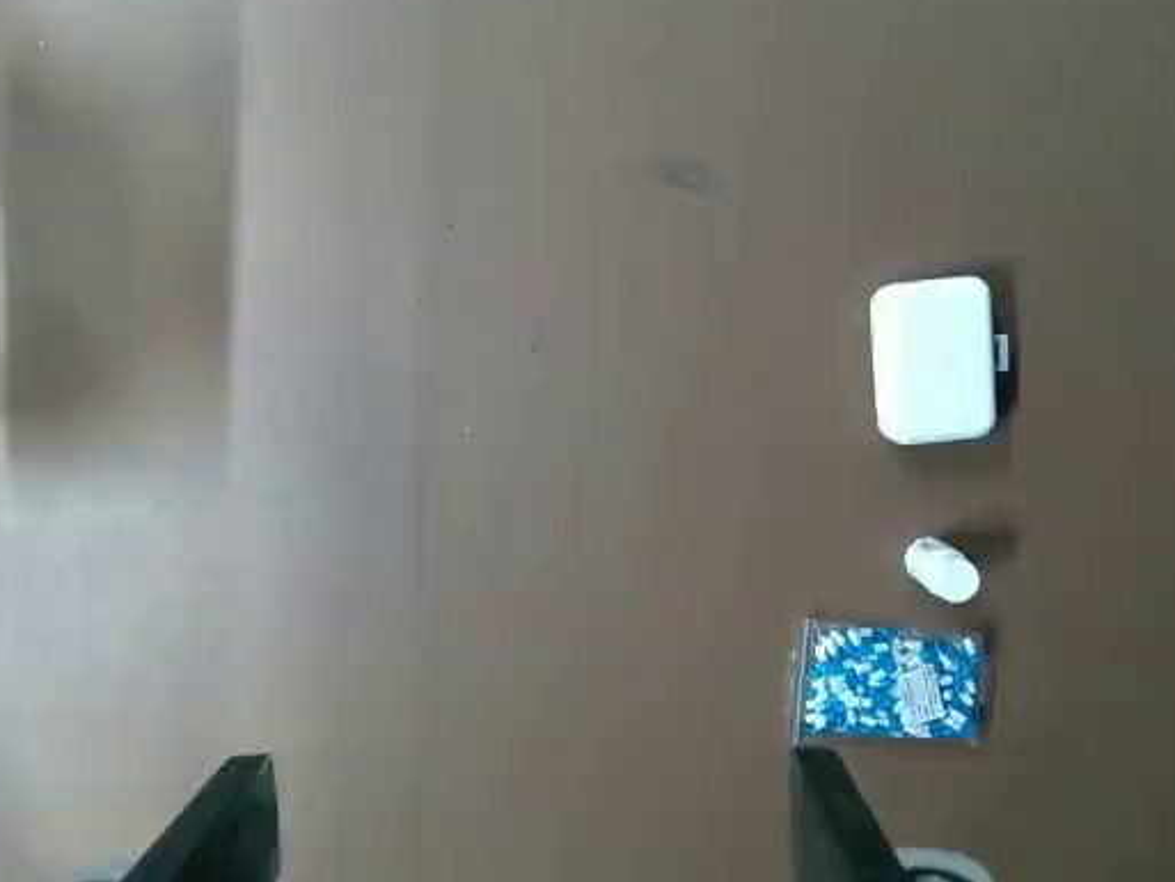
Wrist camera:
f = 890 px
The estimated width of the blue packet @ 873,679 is 8 centimeters.
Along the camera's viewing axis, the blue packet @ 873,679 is 64 centimeters out.
